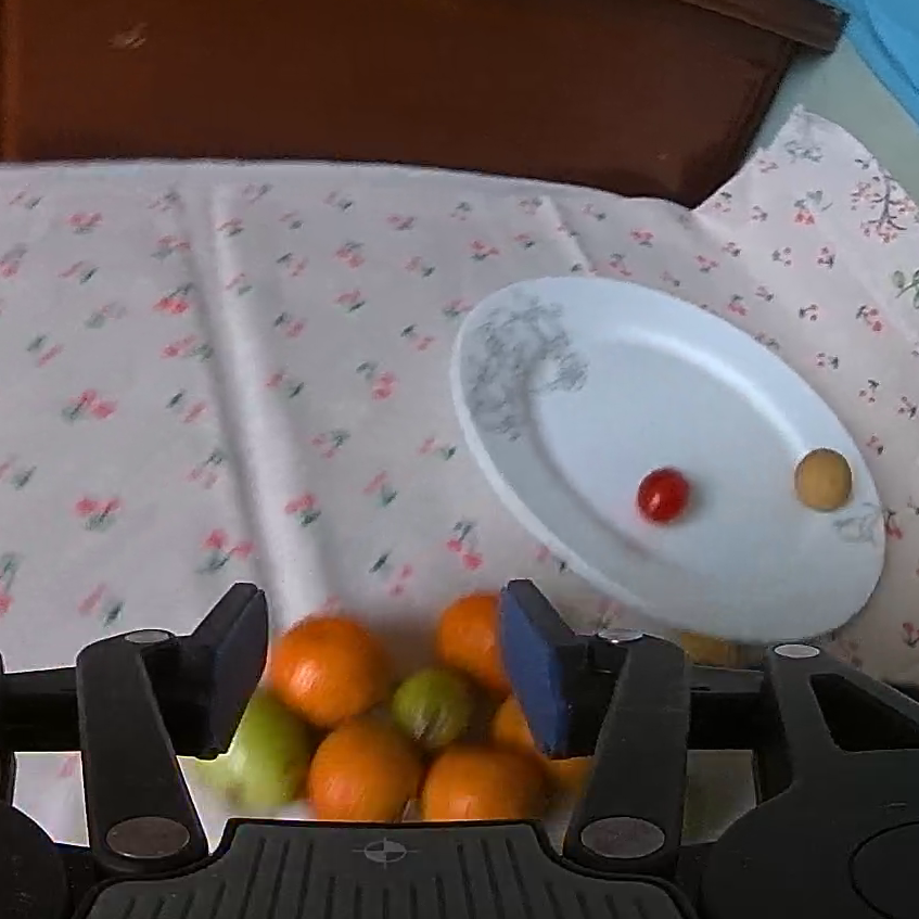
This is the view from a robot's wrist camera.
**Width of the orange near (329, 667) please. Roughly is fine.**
about 31 mm

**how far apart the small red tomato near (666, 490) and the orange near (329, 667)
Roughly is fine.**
about 150 mm

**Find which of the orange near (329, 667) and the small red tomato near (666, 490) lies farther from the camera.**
the small red tomato

